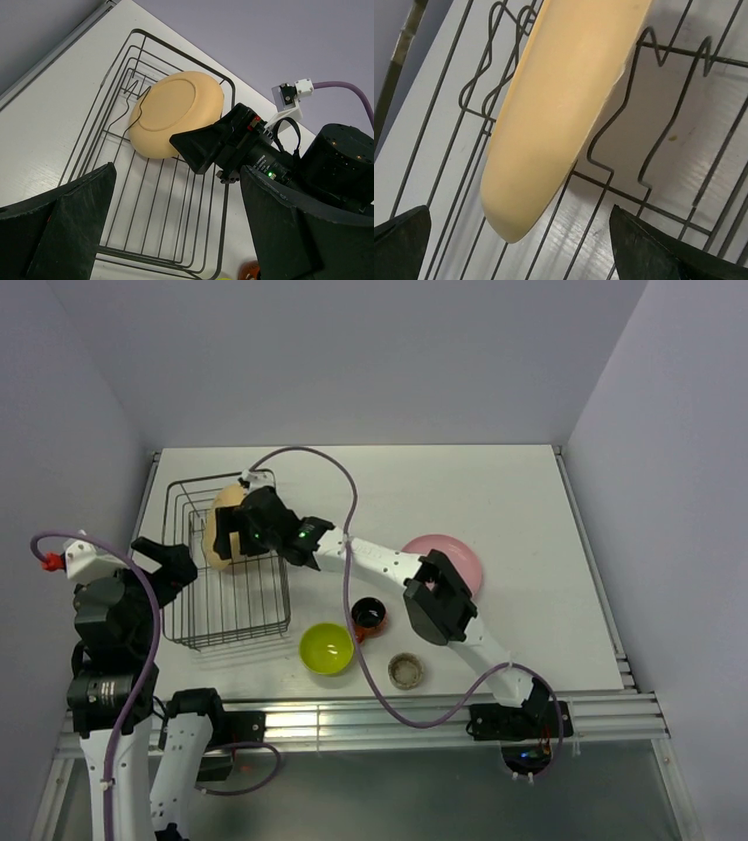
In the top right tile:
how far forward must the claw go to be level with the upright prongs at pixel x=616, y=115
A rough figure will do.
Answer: 0.12 m.
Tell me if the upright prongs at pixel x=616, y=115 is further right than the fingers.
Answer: Yes.
